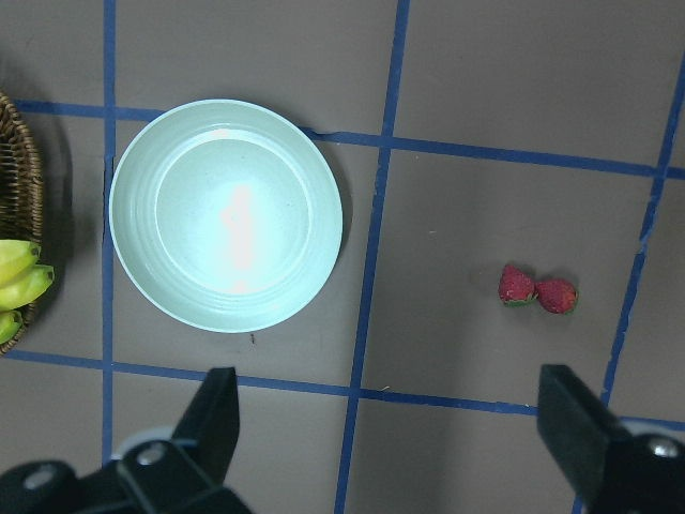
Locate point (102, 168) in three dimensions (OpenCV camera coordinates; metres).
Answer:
(-0.219, -0.076, 0.440)

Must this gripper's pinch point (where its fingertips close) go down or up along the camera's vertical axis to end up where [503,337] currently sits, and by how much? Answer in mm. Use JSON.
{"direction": "down", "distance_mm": 38}

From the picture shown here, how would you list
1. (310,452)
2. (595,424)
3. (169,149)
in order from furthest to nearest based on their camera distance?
(310,452)
(169,149)
(595,424)

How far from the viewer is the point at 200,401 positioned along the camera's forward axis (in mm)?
121

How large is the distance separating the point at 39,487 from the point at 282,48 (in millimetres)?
391

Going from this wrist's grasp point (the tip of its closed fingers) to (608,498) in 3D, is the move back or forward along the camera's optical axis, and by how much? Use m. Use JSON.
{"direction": "back", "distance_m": 0.081}

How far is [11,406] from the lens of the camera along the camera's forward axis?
49.2cm

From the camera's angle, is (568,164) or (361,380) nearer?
(568,164)

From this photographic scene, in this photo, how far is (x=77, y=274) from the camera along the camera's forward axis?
1.515ft

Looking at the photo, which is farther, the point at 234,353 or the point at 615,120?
the point at 234,353

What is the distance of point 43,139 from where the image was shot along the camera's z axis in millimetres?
436

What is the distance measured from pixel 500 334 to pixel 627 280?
124 millimetres

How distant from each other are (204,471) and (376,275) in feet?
1.16

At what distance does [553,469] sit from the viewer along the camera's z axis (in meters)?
0.50

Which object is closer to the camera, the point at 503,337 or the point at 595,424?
the point at 595,424

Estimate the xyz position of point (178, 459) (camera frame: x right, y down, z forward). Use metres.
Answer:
(-0.034, 0.040, 0.098)

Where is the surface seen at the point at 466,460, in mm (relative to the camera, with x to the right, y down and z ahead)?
(114, 204, 497)

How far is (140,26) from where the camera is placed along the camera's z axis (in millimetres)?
414

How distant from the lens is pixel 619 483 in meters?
0.08

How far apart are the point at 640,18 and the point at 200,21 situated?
0.36m

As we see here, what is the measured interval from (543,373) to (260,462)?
1.388 ft

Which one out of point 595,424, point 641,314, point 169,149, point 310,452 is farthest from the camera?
point 310,452

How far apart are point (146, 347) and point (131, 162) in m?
0.18

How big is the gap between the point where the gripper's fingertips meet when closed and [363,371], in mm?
326

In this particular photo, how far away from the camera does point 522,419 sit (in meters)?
0.49

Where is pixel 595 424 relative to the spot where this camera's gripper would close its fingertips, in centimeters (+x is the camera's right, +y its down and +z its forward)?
(4.3, -0.1, -4.8)

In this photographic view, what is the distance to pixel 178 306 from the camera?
0.45 m
